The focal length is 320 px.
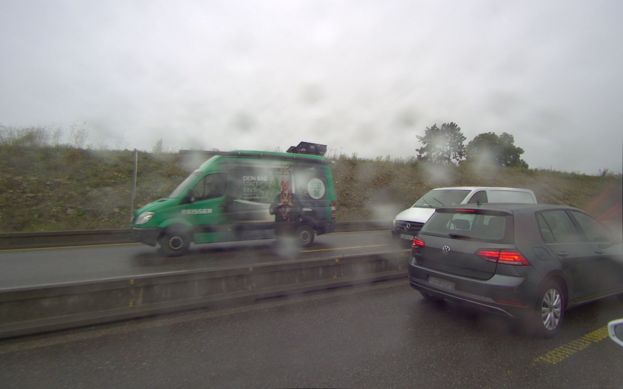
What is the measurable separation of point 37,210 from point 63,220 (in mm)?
1433

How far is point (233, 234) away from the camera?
28.4ft

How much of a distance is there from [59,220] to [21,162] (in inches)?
246

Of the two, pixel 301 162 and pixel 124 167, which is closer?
pixel 301 162

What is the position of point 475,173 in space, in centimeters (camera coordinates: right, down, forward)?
(2057, -288, 4057)

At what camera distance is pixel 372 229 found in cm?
1532

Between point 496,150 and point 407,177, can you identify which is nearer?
point 407,177

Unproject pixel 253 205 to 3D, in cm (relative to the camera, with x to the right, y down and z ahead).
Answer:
(-171, 22, 899)

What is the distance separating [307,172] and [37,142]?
1913cm

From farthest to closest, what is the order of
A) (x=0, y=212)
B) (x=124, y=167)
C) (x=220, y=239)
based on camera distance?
(x=124, y=167) > (x=0, y=212) > (x=220, y=239)

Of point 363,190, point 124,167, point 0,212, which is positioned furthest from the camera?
point 363,190

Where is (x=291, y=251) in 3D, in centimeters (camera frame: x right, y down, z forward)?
(-65, 152, 915)

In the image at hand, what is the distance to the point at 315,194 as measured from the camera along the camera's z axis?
9987 millimetres

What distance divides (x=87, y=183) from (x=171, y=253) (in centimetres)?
1273

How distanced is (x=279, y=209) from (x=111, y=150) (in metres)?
17.9

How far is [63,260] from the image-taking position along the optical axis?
731 cm

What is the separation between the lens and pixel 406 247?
151 inches

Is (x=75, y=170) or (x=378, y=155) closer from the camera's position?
(x=75, y=170)

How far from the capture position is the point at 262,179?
29.9 ft

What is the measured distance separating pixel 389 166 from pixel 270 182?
2639cm

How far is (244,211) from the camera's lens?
8.84m

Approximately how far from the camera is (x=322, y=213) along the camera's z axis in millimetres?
10080

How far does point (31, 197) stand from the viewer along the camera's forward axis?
15367 mm
